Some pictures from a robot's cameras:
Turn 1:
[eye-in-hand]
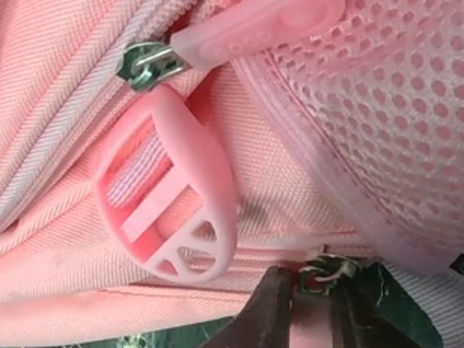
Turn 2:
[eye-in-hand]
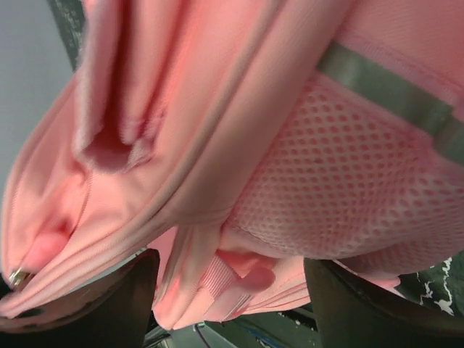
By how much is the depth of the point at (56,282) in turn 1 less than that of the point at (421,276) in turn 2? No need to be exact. 4 cm
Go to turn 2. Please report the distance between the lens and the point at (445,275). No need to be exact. around 20 cm
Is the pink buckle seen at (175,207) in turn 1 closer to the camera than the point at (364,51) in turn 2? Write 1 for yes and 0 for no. 0
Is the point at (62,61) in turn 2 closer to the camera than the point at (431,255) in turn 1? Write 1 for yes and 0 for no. 0
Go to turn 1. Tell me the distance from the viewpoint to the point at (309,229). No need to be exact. around 12 cm
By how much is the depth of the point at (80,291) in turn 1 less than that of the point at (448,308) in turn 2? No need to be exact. 4 cm
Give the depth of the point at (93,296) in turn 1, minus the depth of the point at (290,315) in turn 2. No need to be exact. -21 cm
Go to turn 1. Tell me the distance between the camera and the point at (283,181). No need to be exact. around 12 cm
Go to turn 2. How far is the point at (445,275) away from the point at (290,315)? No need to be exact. around 23 cm
